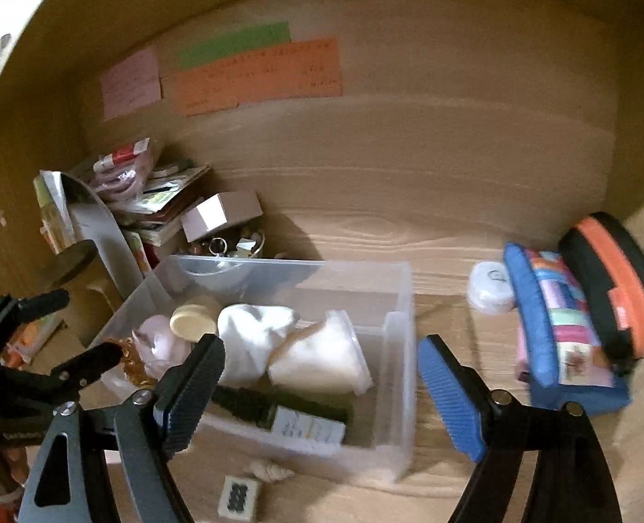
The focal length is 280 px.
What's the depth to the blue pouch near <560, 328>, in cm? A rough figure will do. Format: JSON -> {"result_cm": 16}
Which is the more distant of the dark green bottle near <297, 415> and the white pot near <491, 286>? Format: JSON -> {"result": "white pot"}
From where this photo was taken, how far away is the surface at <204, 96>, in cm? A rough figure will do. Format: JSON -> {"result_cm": 28}
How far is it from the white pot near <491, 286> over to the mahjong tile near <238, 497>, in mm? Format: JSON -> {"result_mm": 301}
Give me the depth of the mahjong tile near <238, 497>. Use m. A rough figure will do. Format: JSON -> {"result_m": 0.14}
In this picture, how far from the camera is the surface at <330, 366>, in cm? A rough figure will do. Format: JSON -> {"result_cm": 18}
